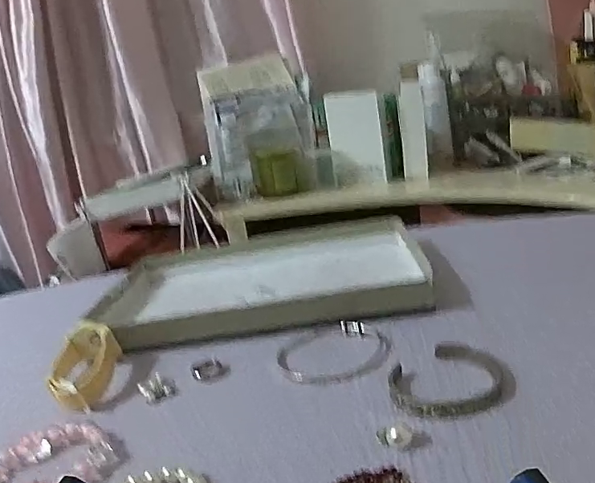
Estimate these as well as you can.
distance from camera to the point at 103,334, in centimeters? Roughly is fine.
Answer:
about 35cm
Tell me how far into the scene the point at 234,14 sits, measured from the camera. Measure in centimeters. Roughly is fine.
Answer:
about 121cm
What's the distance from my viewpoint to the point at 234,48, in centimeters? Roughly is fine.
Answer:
about 123cm
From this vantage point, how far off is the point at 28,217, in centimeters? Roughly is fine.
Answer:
about 124cm
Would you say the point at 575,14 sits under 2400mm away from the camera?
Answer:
yes
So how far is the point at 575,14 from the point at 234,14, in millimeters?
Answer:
about 947mm
